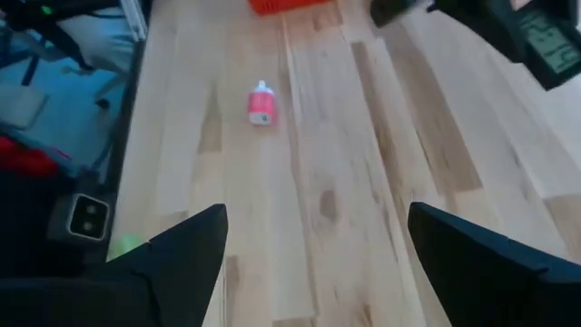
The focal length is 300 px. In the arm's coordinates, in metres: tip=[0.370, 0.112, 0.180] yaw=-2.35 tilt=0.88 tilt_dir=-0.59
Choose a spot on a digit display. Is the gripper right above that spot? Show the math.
Digit display: at (556, 49)
Spot straight below the gripper: (355, 279)
Offset right in the image ≈ 0.163 m
Offset up in the image ≈ 0.138 m
Image right, in the arm's axes = (cos(yaw), sin(yaw)) = (cos(-2.35), sin(-2.35)) = (-0.703, -0.711)
Image up, in the arm's axes = (-sin(yaw), cos(yaw)) = (0.711, -0.703)
Move = offset right · image right + offset up · image up = 0.163 · (-0.703, -0.711) + 0.138 · (0.711, -0.703) = (-0.016, -0.213) m
New position = tip + move = (0.370, 0.112) + (-0.016, -0.213) = (0.354, -0.101) m
Distance to move = √((-0.016)² + (-0.213)²) = 0.214 m
Lined up (within 0.02 m)? 0.214 ≥ 0.02, so no
